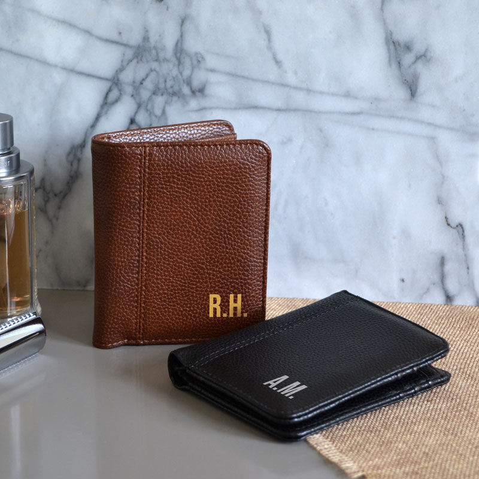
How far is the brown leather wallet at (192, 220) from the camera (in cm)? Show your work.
Opposite edges: (181, 124), (181, 343)
Physical size ≈ 11.6 cm
Apparent size = 343 - 124 = 219 px
Focal length ≈ 1450 px
Depth = focal length × physical size / apparent size = 1450 × 11.6 / 219 = 76.8 cm
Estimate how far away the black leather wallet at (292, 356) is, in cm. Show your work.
Opposite edges: (168, 356), (449, 379)
Physical size ≈ 14.0 cm
Apparent size = √((449 - 168)² + (379 - 356)²) = 282 px
Depth = focal length × physical size / apparent size = 1450 × 14.0 / 282 = 72.0 cm
